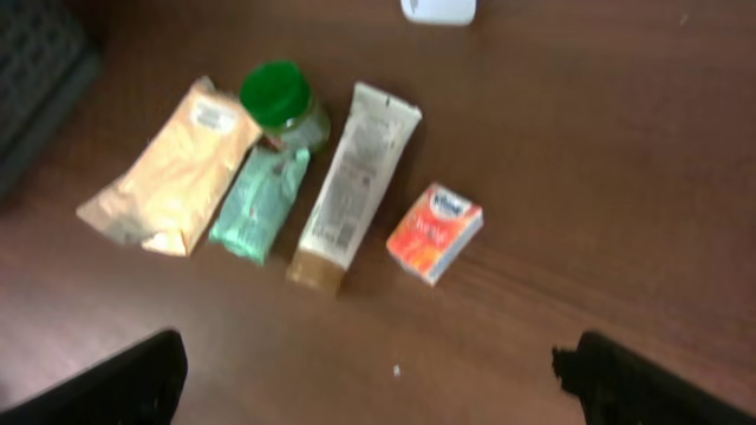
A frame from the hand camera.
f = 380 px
When the packet located at 150,211 is pulled away from the orange tissue pack, which side of the packet located at 150,211 goes last, left or right? Answer in JSON.
Answer:
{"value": "right"}
Numbering them 1 and 2 from the left in this photo, which gets number 1, the orange tissue pack or the packet located at 150,211? Answer in JSON.
Answer:
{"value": "the packet"}
